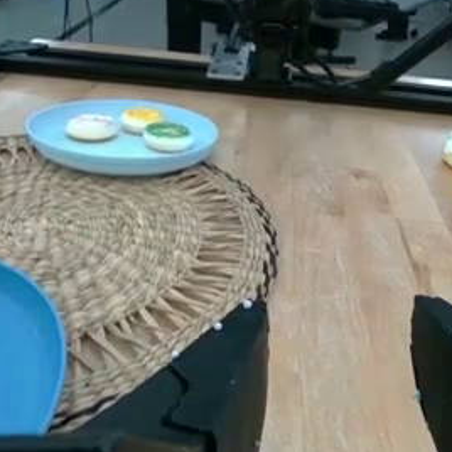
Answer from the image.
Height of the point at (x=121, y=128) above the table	1.5cm.
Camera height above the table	25.1cm.
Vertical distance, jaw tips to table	17.9cm.
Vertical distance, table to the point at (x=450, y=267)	0.0cm.
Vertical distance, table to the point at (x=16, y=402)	2.2cm.
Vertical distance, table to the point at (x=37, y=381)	2.6cm.
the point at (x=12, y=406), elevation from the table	2.1cm.
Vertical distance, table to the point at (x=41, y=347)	3.0cm.
